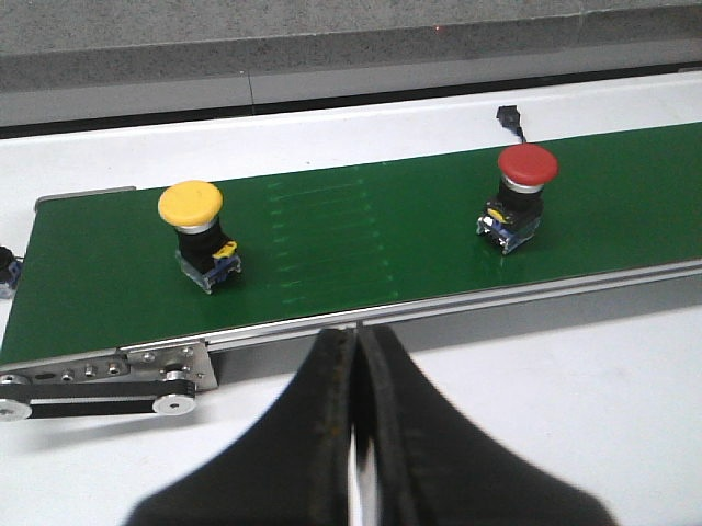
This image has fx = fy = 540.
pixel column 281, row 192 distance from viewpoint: 43.9 cm
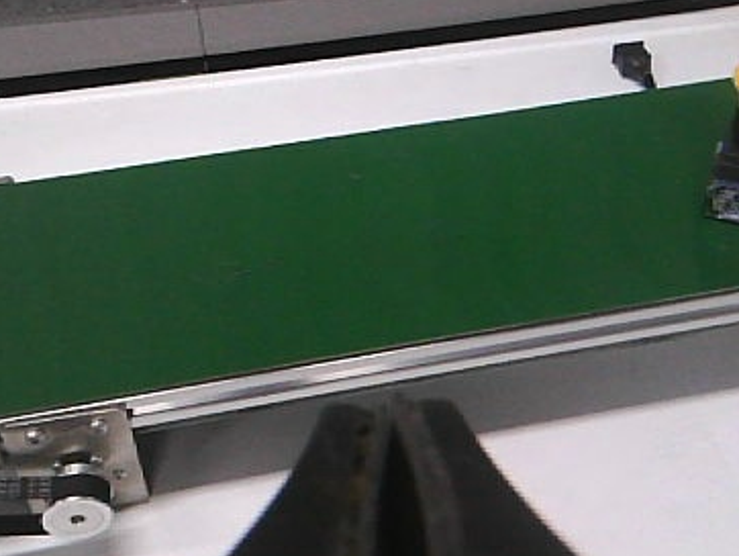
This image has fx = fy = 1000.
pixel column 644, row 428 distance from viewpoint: 47.2 cm
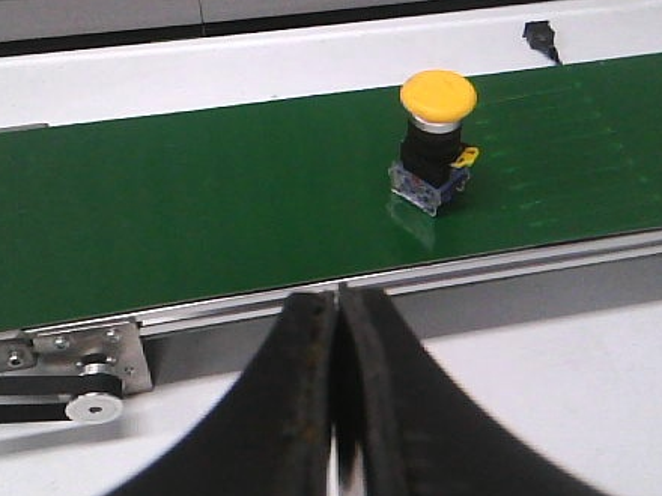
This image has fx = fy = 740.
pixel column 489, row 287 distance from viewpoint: 46.5 cm
